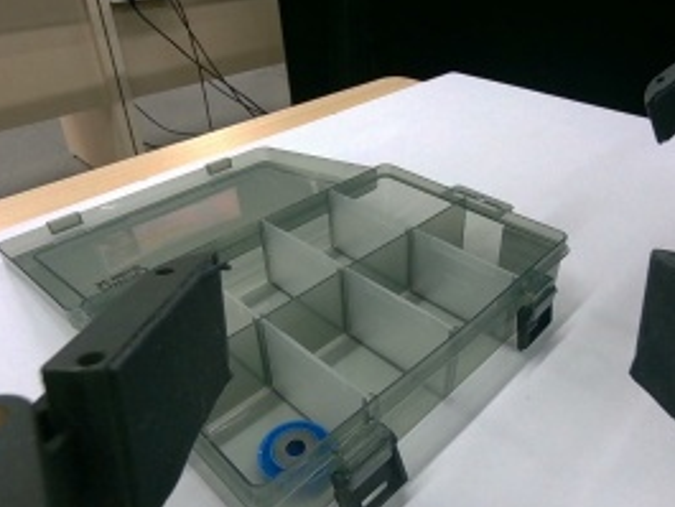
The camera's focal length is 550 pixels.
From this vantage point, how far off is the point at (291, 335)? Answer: The depth is 25.3 centimetres.
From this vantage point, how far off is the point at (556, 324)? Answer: The depth is 27.8 centimetres.
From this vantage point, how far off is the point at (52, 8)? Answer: The depth is 112.4 centimetres.
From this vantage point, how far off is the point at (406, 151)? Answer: The depth is 47.9 centimetres.
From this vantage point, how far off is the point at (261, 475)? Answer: The depth is 21.7 centimetres.
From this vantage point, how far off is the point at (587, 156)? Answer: The depth is 45.7 centimetres.
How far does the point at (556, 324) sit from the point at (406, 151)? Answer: Roughly 24.3 centimetres in a straight line.
